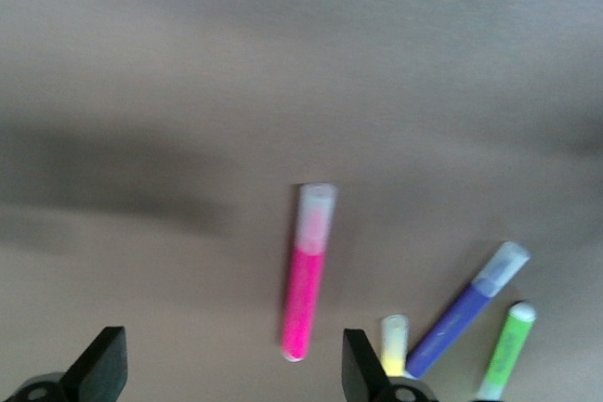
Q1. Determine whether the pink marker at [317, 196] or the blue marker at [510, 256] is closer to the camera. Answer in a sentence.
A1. Comparing the pink marker at [317, 196] and the blue marker at [510, 256], the smaller distance from the camera belongs to the pink marker.

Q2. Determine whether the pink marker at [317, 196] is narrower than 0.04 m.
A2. yes

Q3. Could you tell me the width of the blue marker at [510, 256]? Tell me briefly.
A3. The blue marker at [510, 256] is roughly 0.016 m across.

